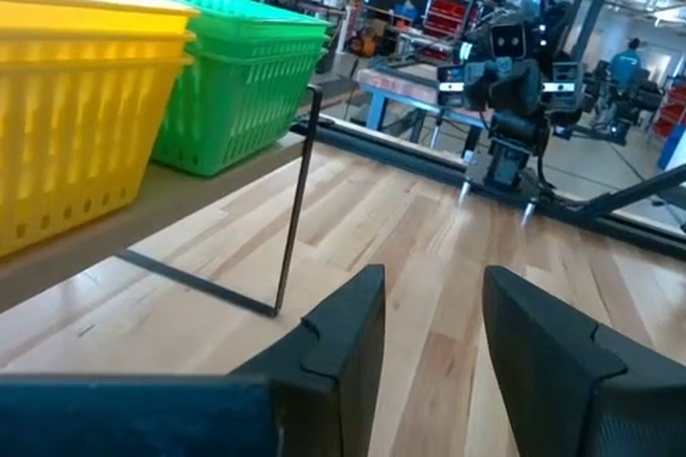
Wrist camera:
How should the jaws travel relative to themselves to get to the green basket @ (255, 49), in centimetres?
It needs 7.0 centimeters to the left, 5.4 centimeters up and 9.8 centimeters forward.

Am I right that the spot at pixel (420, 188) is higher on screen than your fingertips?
Yes.

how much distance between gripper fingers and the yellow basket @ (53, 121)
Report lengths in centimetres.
The fingertips are 11.7 centimeters from the yellow basket @ (53, 121).

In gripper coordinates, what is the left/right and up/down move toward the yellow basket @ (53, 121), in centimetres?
To line the gripper up with the yellow basket @ (53, 121) in its own frame, it should move 10.7 centimeters to the left and 3.6 centimeters up.

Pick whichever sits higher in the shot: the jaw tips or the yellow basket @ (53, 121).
In the shot, the yellow basket @ (53, 121) appears higher than the jaw tips.

